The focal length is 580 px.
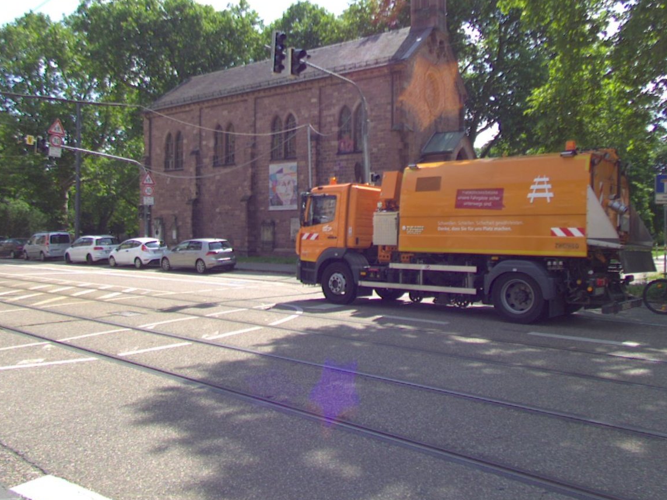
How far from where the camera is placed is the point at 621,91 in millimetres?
19626

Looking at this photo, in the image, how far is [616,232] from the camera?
9410mm

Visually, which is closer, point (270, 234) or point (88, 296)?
point (88, 296)

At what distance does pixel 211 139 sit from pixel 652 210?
92.5ft

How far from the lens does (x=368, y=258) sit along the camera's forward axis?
41.1 ft

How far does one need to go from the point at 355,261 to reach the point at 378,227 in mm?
904

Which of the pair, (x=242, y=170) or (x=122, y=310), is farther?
(x=242, y=170)

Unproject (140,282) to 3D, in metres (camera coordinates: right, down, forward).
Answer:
(-5.95, 0.96, 17.77)

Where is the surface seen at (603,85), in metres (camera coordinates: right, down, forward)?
(9.21, -5.46, 19.92)

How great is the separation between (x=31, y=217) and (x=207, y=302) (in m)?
54.3

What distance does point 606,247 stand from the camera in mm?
9398

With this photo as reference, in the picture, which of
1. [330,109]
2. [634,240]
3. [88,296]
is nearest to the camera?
[634,240]

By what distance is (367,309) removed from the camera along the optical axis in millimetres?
11043

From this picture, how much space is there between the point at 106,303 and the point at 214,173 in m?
23.8

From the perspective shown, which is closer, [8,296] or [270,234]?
[8,296]

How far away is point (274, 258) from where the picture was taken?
96.9 feet

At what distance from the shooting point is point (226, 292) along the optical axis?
1446 cm

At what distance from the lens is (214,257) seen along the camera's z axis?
24938 mm

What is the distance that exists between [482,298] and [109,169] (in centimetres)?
5138

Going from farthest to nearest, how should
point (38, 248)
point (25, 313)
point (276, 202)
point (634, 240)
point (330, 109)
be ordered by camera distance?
point (38, 248) > point (276, 202) > point (330, 109) > point (25, 313) > point (634, 240)

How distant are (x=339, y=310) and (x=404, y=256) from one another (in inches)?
96.2

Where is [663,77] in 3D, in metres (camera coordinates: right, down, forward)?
(10.76, -5.49, 19.07)

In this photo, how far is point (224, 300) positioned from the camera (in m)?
12.7
